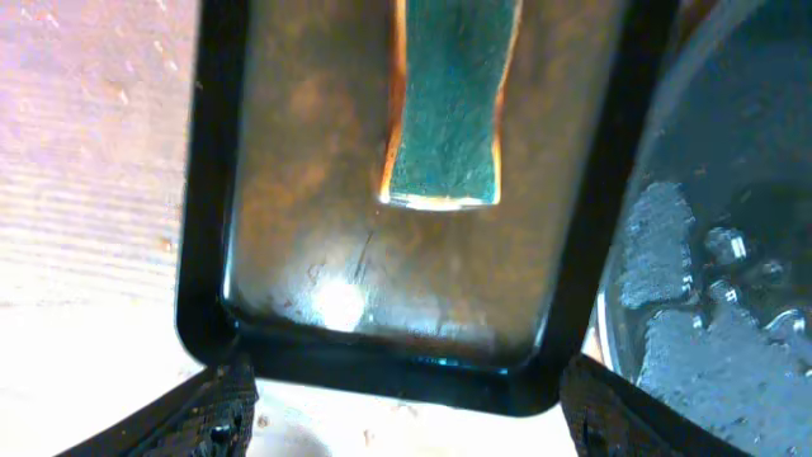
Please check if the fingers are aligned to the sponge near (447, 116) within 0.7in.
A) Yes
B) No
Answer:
B
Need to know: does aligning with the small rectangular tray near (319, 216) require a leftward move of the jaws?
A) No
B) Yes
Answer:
B
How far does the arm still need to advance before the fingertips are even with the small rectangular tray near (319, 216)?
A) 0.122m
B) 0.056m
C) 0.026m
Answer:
A
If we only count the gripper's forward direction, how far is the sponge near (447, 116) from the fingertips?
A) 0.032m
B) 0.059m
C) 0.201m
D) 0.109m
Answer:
D
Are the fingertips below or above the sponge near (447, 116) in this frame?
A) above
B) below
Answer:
B
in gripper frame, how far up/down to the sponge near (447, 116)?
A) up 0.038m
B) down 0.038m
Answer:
A
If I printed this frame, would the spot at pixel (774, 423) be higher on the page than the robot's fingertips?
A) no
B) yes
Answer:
A
